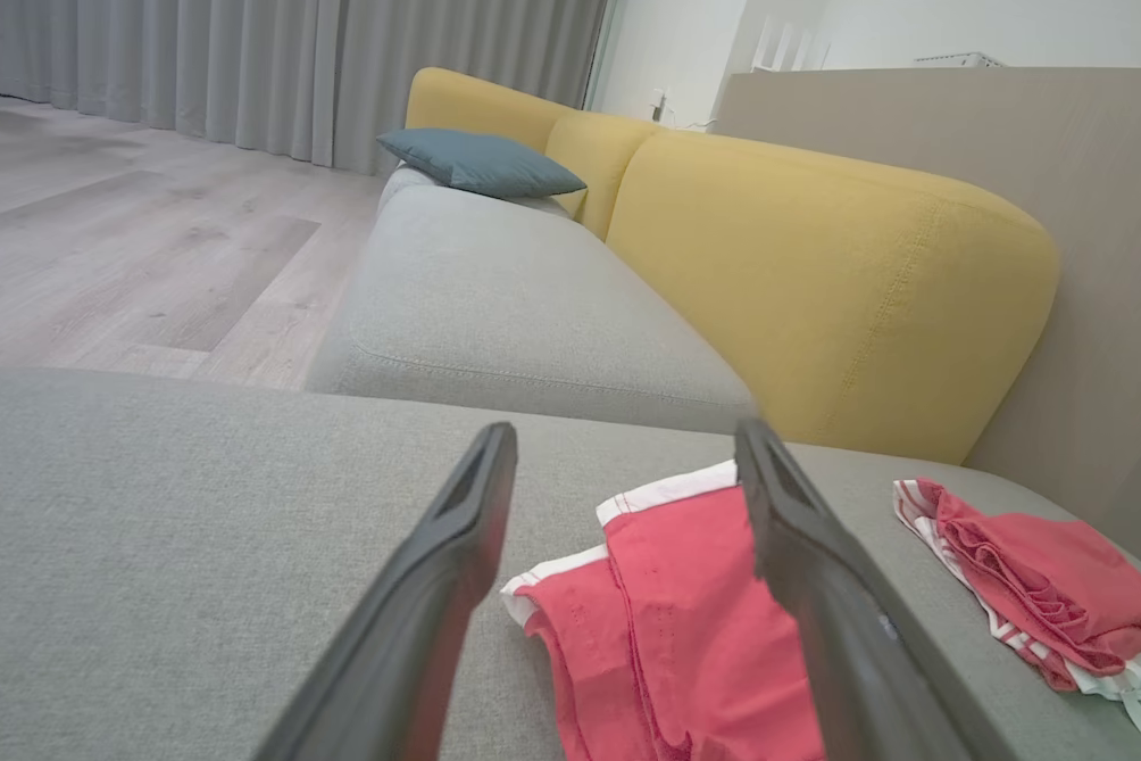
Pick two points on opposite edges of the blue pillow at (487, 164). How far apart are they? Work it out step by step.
Physical size ≈ 65.6 cm
Endpoints: (378, 139), (584, 187)
Apparent size = √((584 − 378)² + (187 − 139)²) = 212 px
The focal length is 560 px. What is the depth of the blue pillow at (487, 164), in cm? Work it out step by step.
Distance from the camera = focal length × physical size / apparent size = 560 × 65.6 / 212 = 173.3 cm
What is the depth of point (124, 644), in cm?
20.3
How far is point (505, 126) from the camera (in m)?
2.606
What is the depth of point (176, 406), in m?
0.355
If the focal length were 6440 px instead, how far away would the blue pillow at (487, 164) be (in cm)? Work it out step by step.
Distance from the camera = focal length × physical size / apparent size = 6440 × 65.6 / 212 = 1992.8 cm
